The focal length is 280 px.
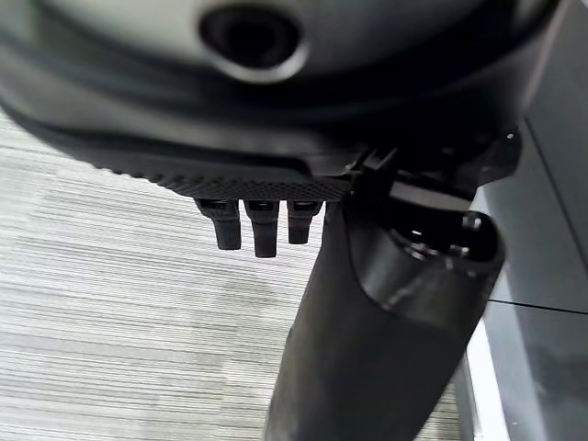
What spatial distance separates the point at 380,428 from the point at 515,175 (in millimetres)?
763

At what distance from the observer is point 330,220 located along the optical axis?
0.237 ft

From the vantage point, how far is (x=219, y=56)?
0.045 m

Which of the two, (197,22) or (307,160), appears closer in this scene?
(197,22)

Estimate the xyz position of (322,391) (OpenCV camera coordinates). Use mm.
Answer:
(4, 41, 72)

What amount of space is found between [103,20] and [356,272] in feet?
0.196

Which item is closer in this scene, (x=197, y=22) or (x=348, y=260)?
(x=197, y=22)

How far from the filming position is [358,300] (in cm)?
6.1

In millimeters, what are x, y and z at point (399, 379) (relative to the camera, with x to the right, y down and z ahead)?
(21, 34, 64)

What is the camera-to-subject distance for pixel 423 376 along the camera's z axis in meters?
0.063

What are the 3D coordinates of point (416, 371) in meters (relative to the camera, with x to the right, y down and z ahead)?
(0.024, 0.031, 0.063)

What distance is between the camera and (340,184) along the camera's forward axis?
7.4cm

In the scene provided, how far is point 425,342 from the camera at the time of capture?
5.9 cm

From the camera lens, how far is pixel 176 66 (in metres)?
0.045

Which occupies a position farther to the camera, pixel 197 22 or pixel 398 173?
pixel 398 173

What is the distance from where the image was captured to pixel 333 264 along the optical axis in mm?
66

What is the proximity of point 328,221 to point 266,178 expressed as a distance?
0.020 meters

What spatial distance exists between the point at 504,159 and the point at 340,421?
74 mm

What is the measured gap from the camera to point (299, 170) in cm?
6.6

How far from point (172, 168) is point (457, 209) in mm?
66

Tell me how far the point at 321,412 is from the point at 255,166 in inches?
2.53
